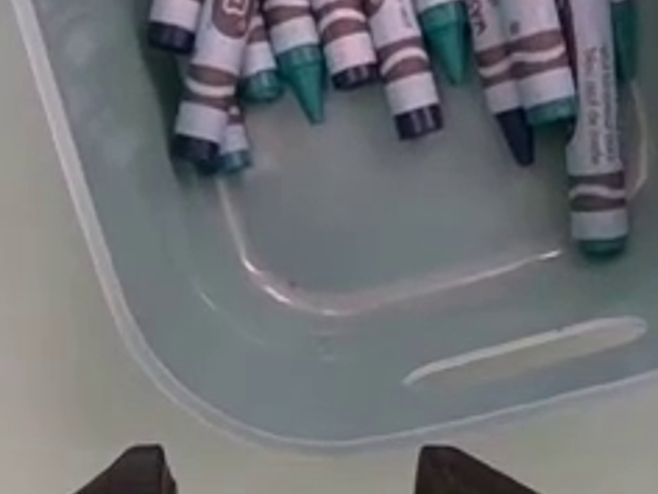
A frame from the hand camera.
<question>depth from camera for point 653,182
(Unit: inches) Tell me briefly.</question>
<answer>Point 653,182 is at a depth of 6.6 in.</answer>
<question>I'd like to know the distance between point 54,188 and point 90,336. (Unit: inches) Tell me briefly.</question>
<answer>Measured point to point, point 54,188 and point 90,336 are 1.2 in apart.</answer>
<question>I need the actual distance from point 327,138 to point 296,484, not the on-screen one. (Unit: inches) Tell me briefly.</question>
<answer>The distance of point 327,138 from point 296,484 is about 2.6 in.</answer>
